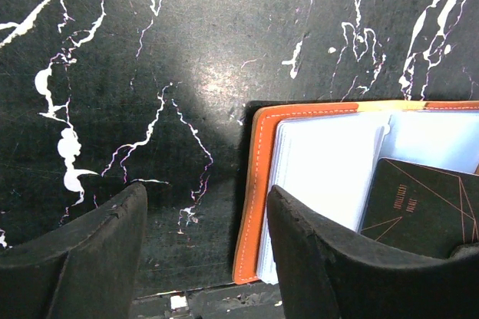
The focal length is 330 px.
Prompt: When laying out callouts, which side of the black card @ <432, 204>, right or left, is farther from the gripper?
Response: right

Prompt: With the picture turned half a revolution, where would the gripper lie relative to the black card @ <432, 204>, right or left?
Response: right

